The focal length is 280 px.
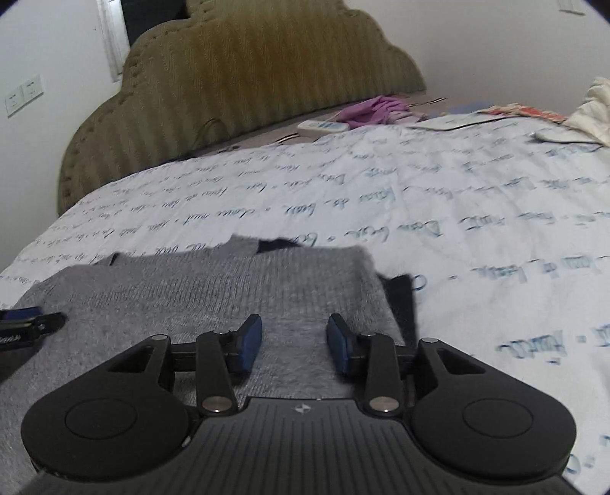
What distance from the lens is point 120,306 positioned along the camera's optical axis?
0.613 feet

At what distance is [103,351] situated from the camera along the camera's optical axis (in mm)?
146

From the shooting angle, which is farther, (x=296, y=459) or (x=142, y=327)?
(x=142, y=327)

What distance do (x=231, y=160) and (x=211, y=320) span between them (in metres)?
0.406

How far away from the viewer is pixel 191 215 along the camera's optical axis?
0.321 meters

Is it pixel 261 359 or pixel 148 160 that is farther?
pixel 148 160

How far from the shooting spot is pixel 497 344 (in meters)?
0.109

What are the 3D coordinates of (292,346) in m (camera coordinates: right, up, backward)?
(-0.005, -0.042, -0.129)

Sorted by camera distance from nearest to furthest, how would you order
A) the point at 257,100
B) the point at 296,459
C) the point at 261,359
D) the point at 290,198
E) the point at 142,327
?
1. the point at 296,459
2. the point at 261,359
3. the point at 142,327
4. the point at 290,198
5. the point at 257,100

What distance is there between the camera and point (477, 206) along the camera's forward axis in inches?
8.44

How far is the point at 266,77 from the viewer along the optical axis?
964 mm

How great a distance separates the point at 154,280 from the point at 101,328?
2.37 inches

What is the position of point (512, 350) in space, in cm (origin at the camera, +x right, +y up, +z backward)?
(10.1, -4.5, -10.3)

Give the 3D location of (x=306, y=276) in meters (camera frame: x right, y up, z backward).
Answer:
(0.002, -0.012, -0.178)

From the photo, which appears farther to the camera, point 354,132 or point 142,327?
point 354,132

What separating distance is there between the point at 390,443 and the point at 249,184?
13.98 inches

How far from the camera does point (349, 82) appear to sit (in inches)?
46.95

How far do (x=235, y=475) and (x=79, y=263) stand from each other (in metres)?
0.393

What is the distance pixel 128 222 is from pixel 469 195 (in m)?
0.446

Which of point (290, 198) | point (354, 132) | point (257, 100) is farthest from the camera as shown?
point (257, 100)

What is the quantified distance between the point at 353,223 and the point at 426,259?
7.6cm

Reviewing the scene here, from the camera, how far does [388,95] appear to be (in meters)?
1.369

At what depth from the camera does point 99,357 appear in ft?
0.462
